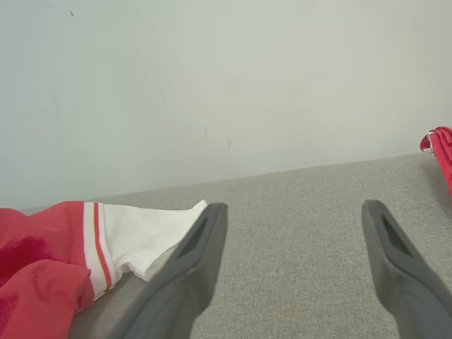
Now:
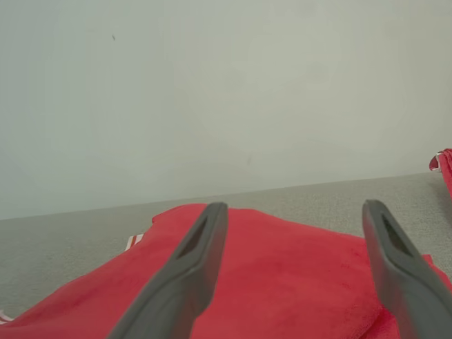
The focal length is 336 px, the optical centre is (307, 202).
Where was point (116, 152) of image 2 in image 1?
[83, 140]
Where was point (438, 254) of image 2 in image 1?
[433, 244]
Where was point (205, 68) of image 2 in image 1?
[174, 44]
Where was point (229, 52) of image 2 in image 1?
[199, 27]
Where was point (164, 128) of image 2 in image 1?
[133, 113]
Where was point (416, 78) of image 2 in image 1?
[404, 51]
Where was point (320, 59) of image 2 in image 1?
[300, 32]
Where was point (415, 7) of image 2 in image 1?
out of view
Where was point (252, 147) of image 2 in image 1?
[230, 131]
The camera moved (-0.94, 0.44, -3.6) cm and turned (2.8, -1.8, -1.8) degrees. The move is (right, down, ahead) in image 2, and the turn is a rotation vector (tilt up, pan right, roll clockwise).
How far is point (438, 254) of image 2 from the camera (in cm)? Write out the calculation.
In image 1: (433, 244)
Lens distortion: small
Without the rotation = (433, 244) rotated by (-2.8, 1.8, 1.8) degrees = (445, 266)
Shift in y = 266 - 254 = 12 px
Pixels from centre = 266 - 202 = 64 px
Depth = (focal length * move down - pixels from centre * move ahead) / shift = (336 * 0.44 - 64 * (-3.6)) / 12 = (147.84 - (-230.4)) / 12 = 378.24 / 12 = 31.5 cm
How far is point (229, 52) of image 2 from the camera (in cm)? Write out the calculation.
In image 1: (199, 27)
Lens distortion: small
Without the rotation = (199, 27) rotated by (-2.8, 1.8, 1.8) degrees = (218, 46)
Shift in x = 218 - 229 = -11 px
Pixels from centre = 218 - 307 = -89 px
Depth = (focal length * move right - pixels from centre * move ahead) / shift = (336 * (-0.94) - (-89) * (-3.6)) / (-11) = (-315.84 - 320.4) / (-11) = -636.24 / (-11) = 57.8 cm
